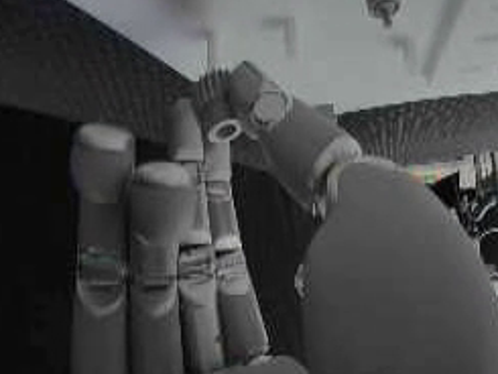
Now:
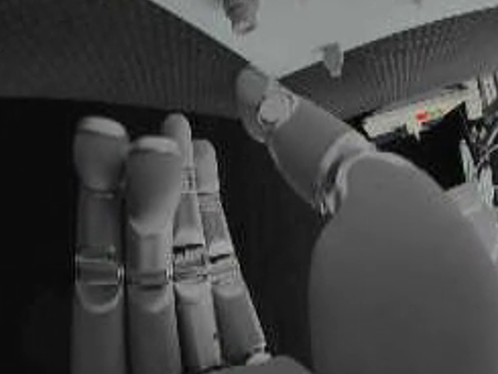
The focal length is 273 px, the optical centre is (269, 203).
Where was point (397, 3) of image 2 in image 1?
[403, 73]
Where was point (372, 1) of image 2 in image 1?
[376, 66]
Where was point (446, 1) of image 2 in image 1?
[458, 78]
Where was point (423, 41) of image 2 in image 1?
[426, 115]
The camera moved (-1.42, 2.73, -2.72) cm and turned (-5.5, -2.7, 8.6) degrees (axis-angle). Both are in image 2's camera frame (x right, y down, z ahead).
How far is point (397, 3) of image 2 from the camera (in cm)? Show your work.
Same point in image 1: (403, 73)
Lens distortion: too large to triangulate
Depth ≈ 19.4 cm
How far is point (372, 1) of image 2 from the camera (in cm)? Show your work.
Same point in image 1: (376, 66)
Lens distortion: too large to triangulate
Depth ≈ 18.8 cm
